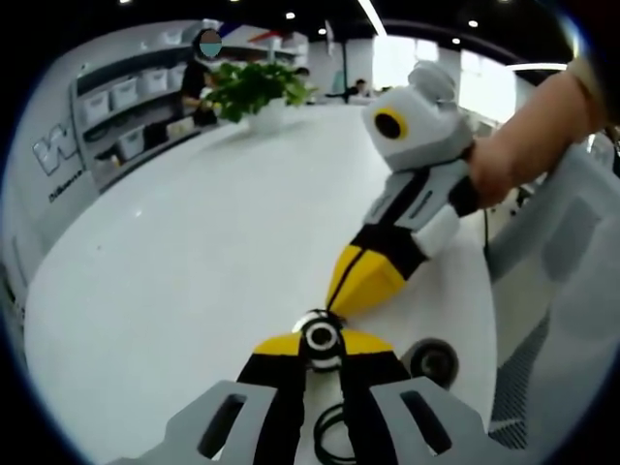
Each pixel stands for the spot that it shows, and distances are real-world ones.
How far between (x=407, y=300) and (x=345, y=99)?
6.611 ft

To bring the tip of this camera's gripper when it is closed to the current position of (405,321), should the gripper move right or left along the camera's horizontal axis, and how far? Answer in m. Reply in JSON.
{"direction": "right", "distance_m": 0.065}

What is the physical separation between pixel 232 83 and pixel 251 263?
24.08 inches

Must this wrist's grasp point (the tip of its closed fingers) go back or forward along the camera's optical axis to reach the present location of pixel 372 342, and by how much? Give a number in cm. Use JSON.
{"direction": "back", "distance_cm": 2.7}

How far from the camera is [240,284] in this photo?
0.584ft

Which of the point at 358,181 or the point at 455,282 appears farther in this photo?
the point at 358,181

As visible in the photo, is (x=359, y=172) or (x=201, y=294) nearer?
(x=201, y=294)

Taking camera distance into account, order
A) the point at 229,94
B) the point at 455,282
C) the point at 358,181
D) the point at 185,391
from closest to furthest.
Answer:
1. the point at 185,391
2. the point at 455,282
3. the point at 358,181
4. the point at 229,94

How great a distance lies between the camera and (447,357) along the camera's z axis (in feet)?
0.318

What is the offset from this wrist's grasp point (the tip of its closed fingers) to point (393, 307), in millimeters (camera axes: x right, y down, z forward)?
(58, -3, 37)

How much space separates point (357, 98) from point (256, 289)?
350.2 centimetres

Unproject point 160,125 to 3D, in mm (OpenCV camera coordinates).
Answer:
(-1632, -1173, 1430)

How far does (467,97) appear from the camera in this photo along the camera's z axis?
2.773 m

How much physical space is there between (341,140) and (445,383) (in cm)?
54.6

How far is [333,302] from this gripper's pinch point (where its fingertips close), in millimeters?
22

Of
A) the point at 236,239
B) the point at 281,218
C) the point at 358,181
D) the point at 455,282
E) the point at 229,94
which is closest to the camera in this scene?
the point at 455,282

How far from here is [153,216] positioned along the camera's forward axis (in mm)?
288

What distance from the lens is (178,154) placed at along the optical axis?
645 mm

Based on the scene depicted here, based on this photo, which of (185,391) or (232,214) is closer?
(185,391)

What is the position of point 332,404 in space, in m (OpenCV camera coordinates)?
(0.010, 0.106, 0.100)

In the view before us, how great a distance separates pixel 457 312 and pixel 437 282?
0.118ft

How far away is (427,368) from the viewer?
0.095m

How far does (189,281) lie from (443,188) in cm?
23.4

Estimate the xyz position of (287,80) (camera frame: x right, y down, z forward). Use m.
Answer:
(-0.098, -0.508, 0.518)

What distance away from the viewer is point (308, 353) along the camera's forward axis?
0.360 ft

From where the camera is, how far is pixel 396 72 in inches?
118.99

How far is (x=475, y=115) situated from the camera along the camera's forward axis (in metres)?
2.826
